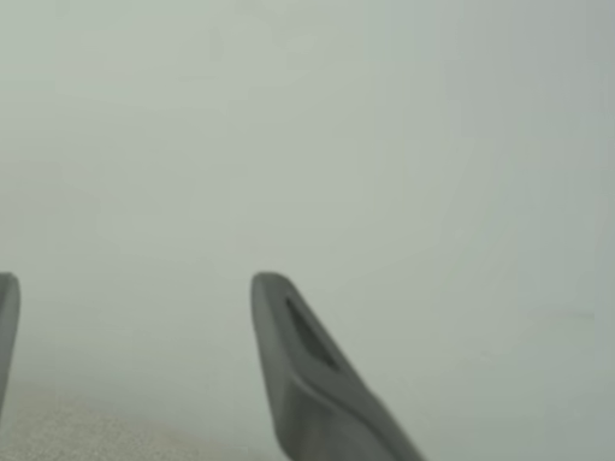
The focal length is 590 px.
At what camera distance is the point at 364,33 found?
468mm

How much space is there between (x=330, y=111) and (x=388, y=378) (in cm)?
22.8

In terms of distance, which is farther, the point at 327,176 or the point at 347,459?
the point at 327,176

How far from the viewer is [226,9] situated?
46.7cm

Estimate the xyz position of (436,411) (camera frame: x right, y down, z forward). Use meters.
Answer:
(0.104, 0.152, 0.535)

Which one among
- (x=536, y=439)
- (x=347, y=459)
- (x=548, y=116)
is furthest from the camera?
(x=536, y=439)

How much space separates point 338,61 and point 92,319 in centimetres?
31.5

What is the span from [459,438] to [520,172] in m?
0.224

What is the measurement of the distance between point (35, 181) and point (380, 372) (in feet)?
1.151

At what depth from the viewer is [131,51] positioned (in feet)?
1.564

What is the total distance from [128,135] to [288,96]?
0.452 feet

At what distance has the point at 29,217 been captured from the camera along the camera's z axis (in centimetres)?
51.4

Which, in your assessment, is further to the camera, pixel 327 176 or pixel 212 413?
pixel 212 413

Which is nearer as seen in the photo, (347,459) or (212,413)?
(347,459)

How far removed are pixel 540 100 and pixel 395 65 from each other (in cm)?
10.1

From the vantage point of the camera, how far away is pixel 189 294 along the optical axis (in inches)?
20.60

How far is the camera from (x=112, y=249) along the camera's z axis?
517 mm

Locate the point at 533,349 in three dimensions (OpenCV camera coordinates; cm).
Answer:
(16.9, 9.3, 51.7)

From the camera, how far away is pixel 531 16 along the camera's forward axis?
1.515ft

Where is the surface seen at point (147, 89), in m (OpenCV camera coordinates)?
(-0.132, -0.120, 0.484)

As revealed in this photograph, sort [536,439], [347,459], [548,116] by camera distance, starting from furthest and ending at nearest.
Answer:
[536,439] > [548,116] > [347,459]

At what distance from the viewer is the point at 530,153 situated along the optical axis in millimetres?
483

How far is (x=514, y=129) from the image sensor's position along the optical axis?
48.0 centimetres
